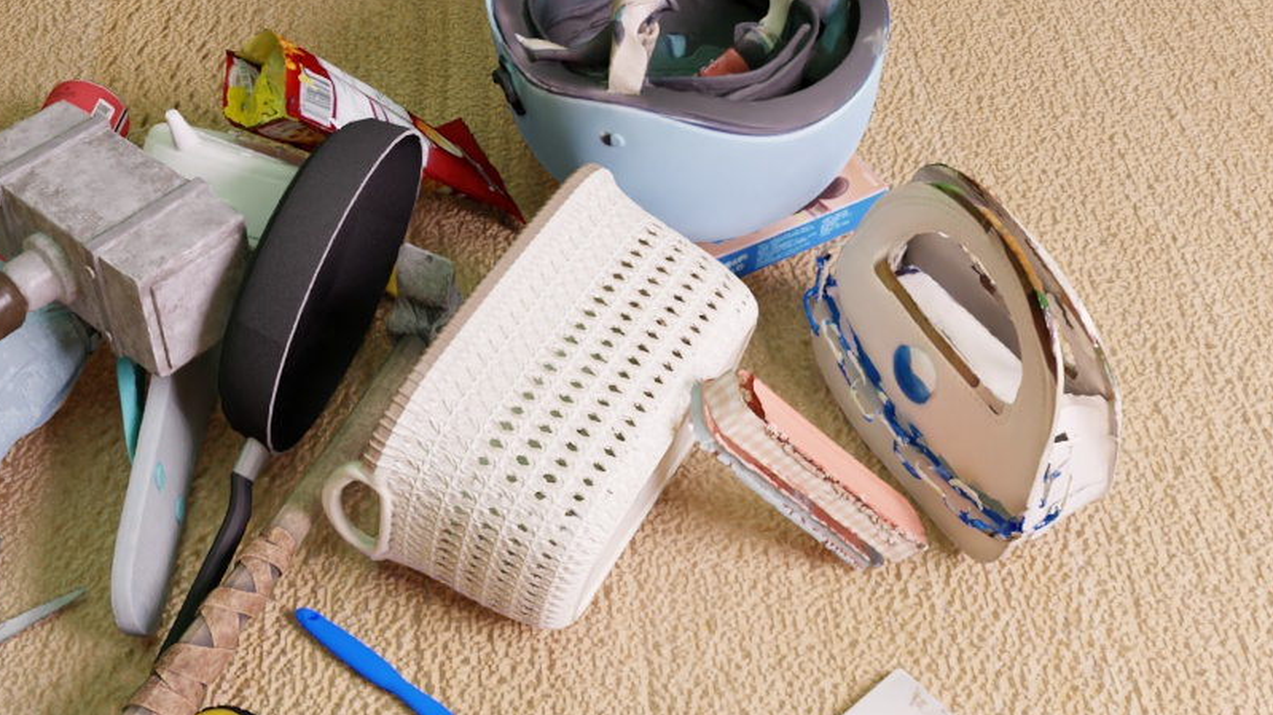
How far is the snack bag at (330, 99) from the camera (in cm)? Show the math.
Edge pixels: (223, 84), (521, 212)
Physical span ≈ 21.6 cm
Span in the image = sqrt((521 - 223)^2 + (212 - 84)^2) = 324 px
Focal length ≈ 1460 px
Distance from the camera = focal length * physical span / span in the image = 1460 * 21.6 / 324 = 97.3 cm
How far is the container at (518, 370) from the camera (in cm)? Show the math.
Edge pixels: (685, 237), (429, 578)
Physical span ≈ 23.5 cm
Span in the image = sqrt((685 - 429)^2 + (578 - 237)^2) = 426 px
Distance from the camera = focal length * physical span / span in the image = 1460 * 23.5 / 426 = 80.5 cm
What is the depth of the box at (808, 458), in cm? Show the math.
Edge pixels: (697, 385), (910, 557)
Physical span ≈ 14.3 cm
Span in the image = sqrt((910 - 697)^2 + (557 - 385)^2) = 274 px
Distance from the camera = focal length * physical span / span in the image = 1460 * 14.3 / 274 = 76.2 cm
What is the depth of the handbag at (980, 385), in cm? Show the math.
Edge pixels: (866, 213), (1080, 510)
Physical span ≈ 19.7 cm
Span in the image = sqrt((1080 - 866)^2 + (510 - 213)^2) = 366 px
Distance from the camera = focal length * physical span / span in the image = 1460 * 19.7 / 366 = 78.6 cm
